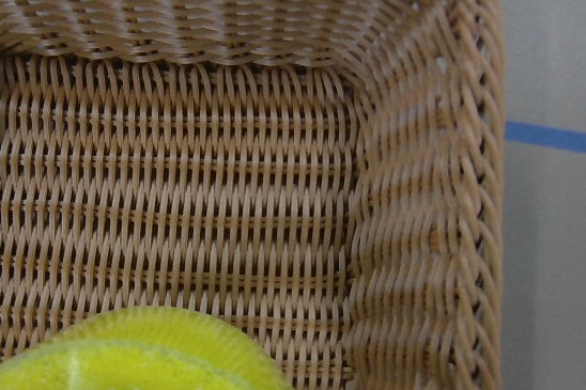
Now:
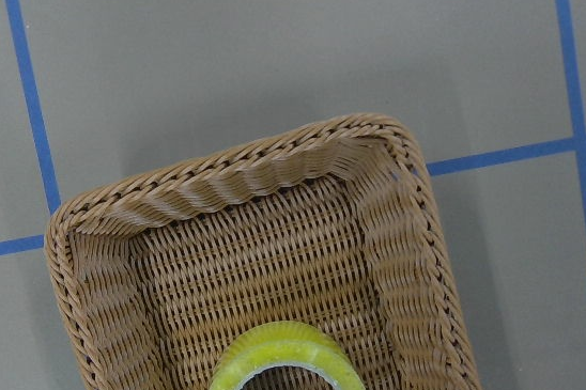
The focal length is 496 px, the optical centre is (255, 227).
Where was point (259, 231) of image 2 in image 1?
[197, 116]
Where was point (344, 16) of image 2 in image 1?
out of view
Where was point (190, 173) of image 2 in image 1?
out of view
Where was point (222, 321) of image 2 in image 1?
[87, 236]
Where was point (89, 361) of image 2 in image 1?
out of view
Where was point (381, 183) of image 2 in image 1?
[414, 80]
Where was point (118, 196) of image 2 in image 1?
out of view
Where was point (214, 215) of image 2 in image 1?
[137, 68]
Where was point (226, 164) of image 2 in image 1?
out of view
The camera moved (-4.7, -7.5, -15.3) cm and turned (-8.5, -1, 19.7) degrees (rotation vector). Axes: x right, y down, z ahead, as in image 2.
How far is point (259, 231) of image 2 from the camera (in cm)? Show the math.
Match in image 1: (197, 116)
Lens distortion: small
Corrected for the turn = (197, 116) rotated by (8.5, 1, -19.7) degrees = (155, 64)
Parallax in y = 64 − 231 = -167 px
Pixels from centre = 64 − 227 = -163 px
Depth = (focal length × move down − pixels from centre × move ahead) ÷ parallax = (496 × (-7.5) − (-163) × (-15.3)) ÷ (-167) = (-3720 − 2493.9) ÷ (-167) = -6213.9 ÷ (-167) = 37.2 cm
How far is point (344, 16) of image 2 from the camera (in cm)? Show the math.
Match in image 1: out of view, so can't triangulate
Depth ≈ 36.9 cm
